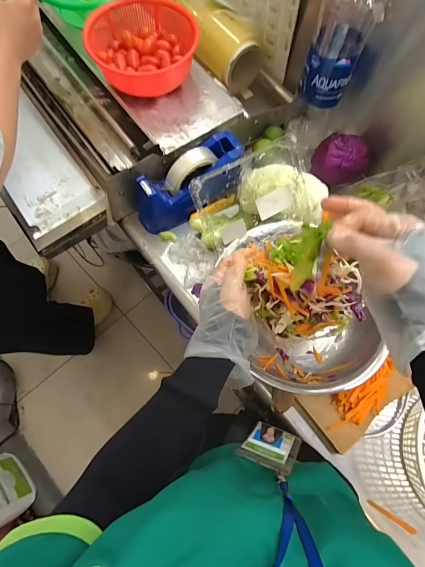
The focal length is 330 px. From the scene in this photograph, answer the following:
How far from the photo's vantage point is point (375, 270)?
27.8 cm

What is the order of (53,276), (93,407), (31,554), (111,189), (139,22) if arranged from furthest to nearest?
(53,276) → (93,407) → (139,22) → (111,189) → (31,554)

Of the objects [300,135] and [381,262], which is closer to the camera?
[381,262]

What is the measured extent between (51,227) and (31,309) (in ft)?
1.97

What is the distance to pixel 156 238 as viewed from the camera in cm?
62.2

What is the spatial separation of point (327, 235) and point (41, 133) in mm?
594

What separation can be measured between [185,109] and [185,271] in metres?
0.30

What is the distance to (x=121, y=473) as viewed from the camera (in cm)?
32.7

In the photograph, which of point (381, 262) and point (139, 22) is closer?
point (381, 262)

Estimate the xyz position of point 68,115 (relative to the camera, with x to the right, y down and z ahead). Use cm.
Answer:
(-25.5, -29.6, 60.3)

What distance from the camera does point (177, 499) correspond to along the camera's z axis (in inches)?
10.24

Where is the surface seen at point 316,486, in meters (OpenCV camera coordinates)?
(0.106, 0.207, 0.331)

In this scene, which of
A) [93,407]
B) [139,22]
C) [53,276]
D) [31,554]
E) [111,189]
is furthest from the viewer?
[53,276]

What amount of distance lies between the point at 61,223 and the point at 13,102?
0.620 feet

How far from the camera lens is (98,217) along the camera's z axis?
600 millimetres

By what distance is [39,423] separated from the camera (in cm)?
129.5

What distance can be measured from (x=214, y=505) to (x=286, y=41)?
79.9 cm

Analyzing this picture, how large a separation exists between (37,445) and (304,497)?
128.6 cm

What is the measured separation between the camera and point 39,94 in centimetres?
64.6

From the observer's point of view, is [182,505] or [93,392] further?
[93,392]

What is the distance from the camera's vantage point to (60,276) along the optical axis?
1489 millimetres

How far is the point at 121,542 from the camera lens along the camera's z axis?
223mm

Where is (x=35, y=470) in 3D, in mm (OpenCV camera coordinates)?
(-655, 692, 1219)
